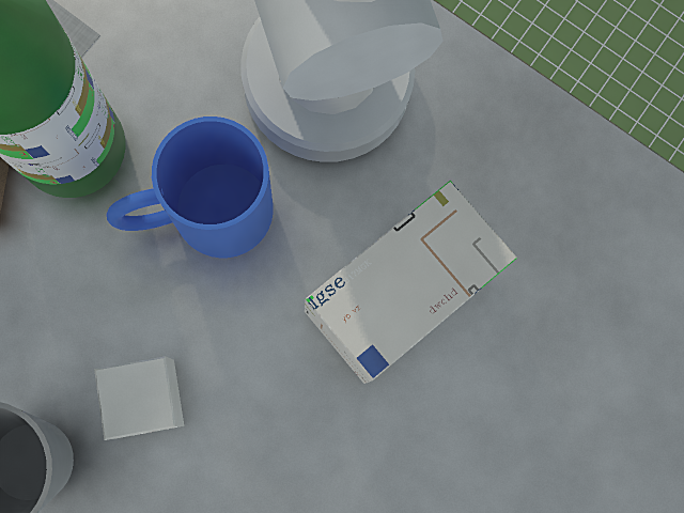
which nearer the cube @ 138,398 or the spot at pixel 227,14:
the cube @ 138,398
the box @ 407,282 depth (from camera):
57.0 cm
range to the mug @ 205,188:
64.6 cm
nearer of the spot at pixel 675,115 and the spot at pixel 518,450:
the spot at pixel 518,450
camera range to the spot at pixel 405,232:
57.5 cm
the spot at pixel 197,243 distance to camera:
60.0 cm
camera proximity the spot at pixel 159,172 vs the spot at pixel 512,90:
the spot at pixel 159,172
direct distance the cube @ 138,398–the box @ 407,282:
18.4 cm
